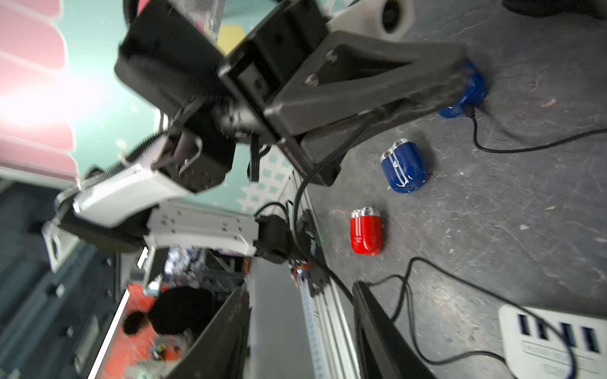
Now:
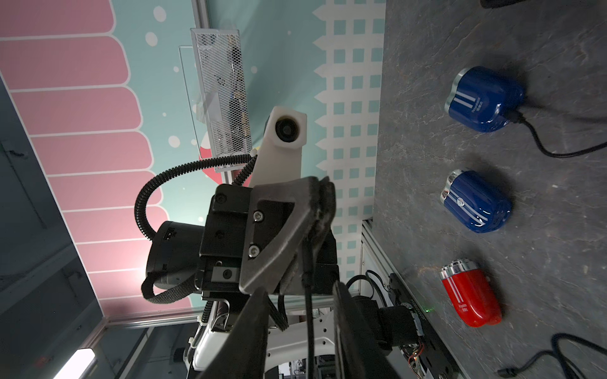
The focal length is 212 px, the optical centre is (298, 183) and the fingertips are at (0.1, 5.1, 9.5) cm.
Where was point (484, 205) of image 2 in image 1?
[411, 171]
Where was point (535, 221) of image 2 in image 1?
[435, 194]
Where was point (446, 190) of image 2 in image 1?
[389, 151]
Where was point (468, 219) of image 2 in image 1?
[394, 178]
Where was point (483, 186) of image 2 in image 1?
[417, 158]
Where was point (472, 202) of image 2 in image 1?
[404, 167]
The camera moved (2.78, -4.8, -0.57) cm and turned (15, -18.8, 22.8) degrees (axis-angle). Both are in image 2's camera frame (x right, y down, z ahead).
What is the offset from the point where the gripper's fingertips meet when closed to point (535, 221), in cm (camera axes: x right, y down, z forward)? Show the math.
Match in image 1: (435, 194)
Lens distortion: small
Corrected for the turn = (435, 194) rotated by (-15, 18.8, -22.8) degrees = (571, 171)
Shift in y = 171 - 221 = -50 px
Pixels from centre = 171 - 183 = -12 px
Depth = (focal length × move down - pixels from centre × move ahead) / shift = (212 × (-4.8) - (-12) × (-0.57)) / (-50) = (-1017.6 - 6.84) / (-50) = -1024.44 / (-50) = 20.5 cm
Right of the camera ≈ 22.9 cm
Down from the camera ≈ 3.5 cm
From the fingertips = (right, down, depth) - fingertips = (22.9, 3.5, 20.5) - (0.1, 5.1, 9.5) = (22.8, -1.6, 11.0) cm
Between the fingers? no
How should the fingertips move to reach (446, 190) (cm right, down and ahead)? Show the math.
Match in image 1: (389, 151)
Lens distortion: small
Corrected for the turn = (389, 151) rotated by (-15, 18.8, -22.8) degrees = (469, 151)
Shift in y = 151 - 190 = -39 px
Pixels from centre = 151 - 183 = -32 px
Depth = (focal length × move down - pixels from centre × move ahead) / shift = (212 × (-4.8) - (-32) × (-0.57)) / (-39) = (-1017.6 - 18.24) / (-39) = -1035.84 / (-39) = 26.6 cm
Right of the camera = (x - centre x) × depth / focal length = (446 - 298) × 26.6 / 212 = 18.6 cm
Down from the camera = (y - centre y) × depth / focal length = (190 - 183) × 26.6 / 212 = 0.9 cm
From the fingertips = (right, down, depth) - fingertips = (18.6, 0.9, 26.6) - (0.1, 5.1, 9.5) = (18.5, -4.2, 17.1) cm
Between the fingers? no
